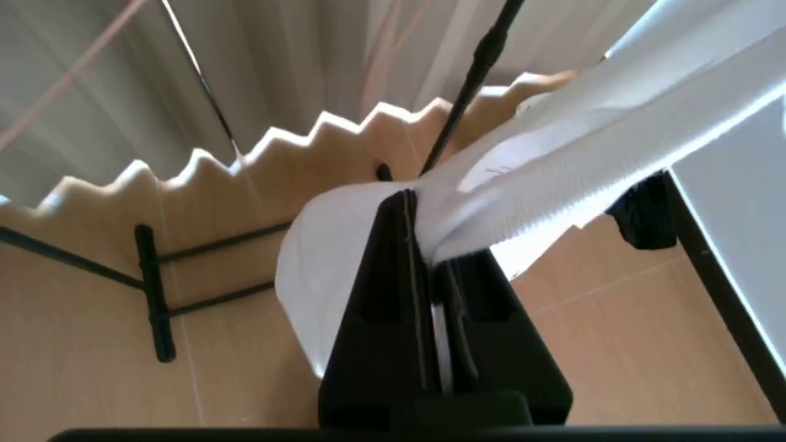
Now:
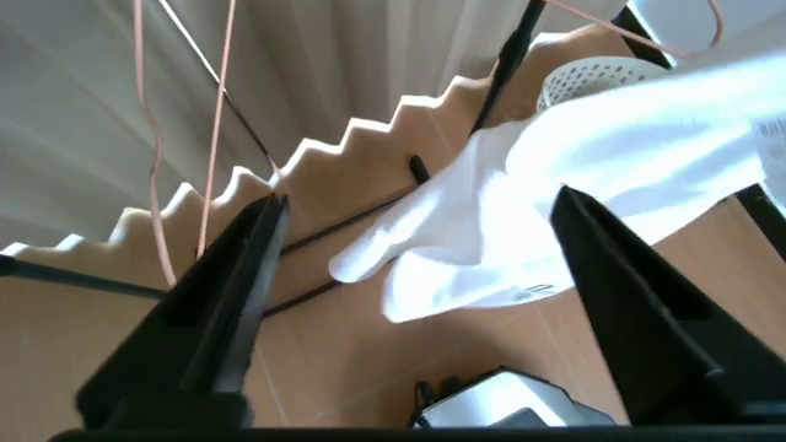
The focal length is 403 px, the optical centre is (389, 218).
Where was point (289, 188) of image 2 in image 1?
[250, 177]
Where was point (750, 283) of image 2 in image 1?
[690, 333]
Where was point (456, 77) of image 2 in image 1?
[436, 99]
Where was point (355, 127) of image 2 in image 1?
[325, 122]
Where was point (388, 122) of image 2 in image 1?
[359, 123]
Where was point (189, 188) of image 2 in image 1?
[142, 166]
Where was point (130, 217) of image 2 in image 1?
[69, 187]
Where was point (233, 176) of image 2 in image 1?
[192, 158]
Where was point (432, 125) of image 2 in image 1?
[406, 139]
